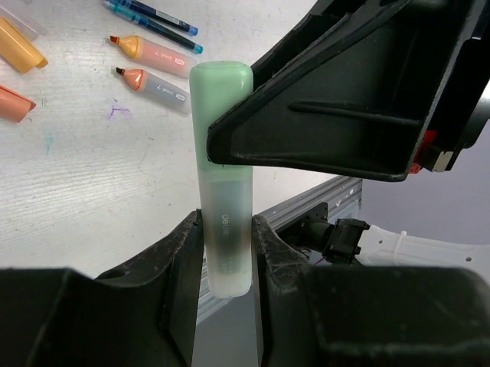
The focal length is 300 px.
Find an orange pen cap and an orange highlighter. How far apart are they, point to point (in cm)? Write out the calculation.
Orange pen cap: at (16, 106), depth ≈ 23.6 cm
Orange highlighter: at (150, 53), depth ≈ 31.5 cm
Gap across the image ≈ 11.3 cm
Depth gap = 31.5 − 23.6 = 7.9 cm
Distance = √(gap across the image² + depth gap²) = √(11.3² + 7.9²) = 13.8 cm
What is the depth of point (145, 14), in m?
0.313
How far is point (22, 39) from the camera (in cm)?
23.2
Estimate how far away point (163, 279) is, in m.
0.072
